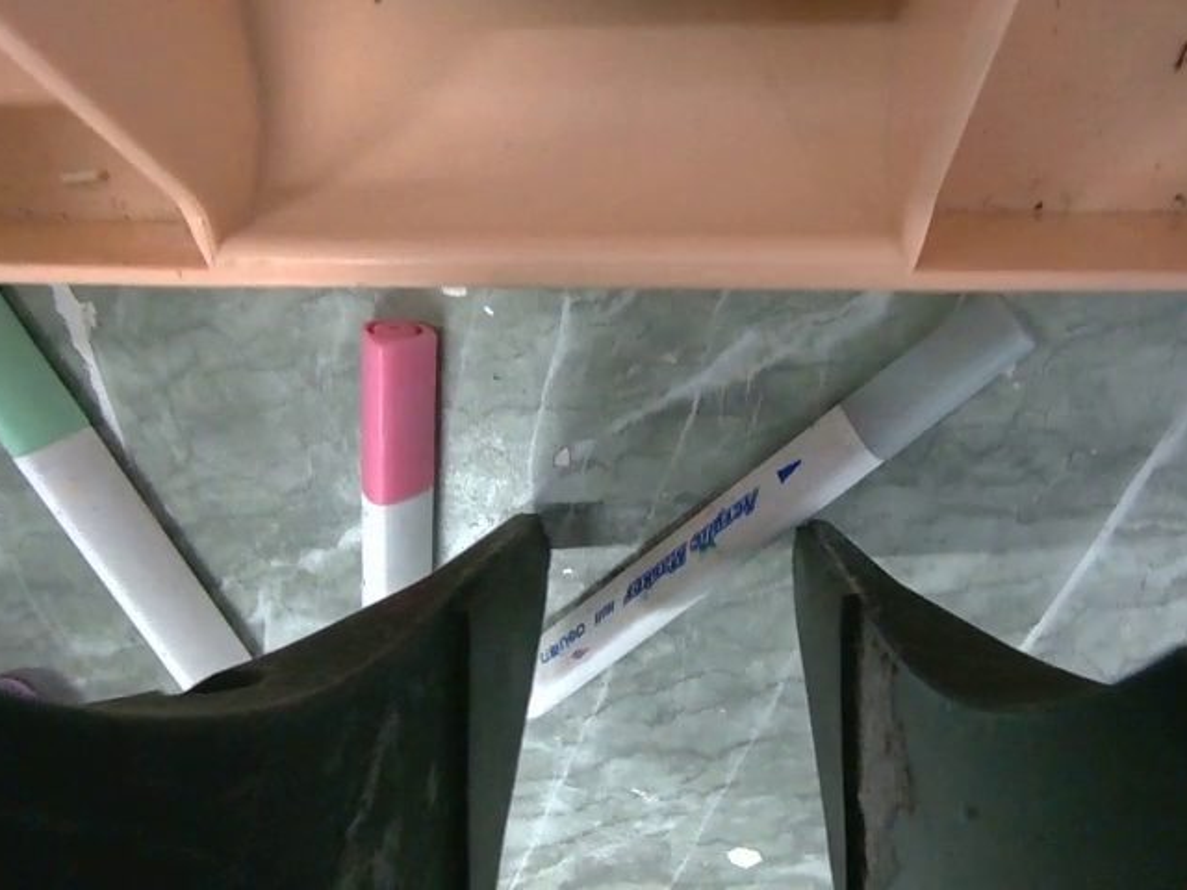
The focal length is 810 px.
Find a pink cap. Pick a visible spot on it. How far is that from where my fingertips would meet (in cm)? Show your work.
Where the fingertips would meet: pixel (669, 542), depth ~ 14.9 cm
Pink cap: pixel (399, 360), depth ~ 13.3 cm
Forward = object depth - fingertip depth = 13.3 - 14.9 = -1.6 cm
Right of the fingertips ~ -4.4 cm
Down from the fingertips ~ -3.2 cm
Distance = sqrt(forward**2 + right**2 + down**2) = sqrt((-1.6)**2 + (-4.4)**2 + (-3.2)**2) = 5.7 cm
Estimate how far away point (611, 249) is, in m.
0.091
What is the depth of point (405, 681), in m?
0.079
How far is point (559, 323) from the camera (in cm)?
13.6
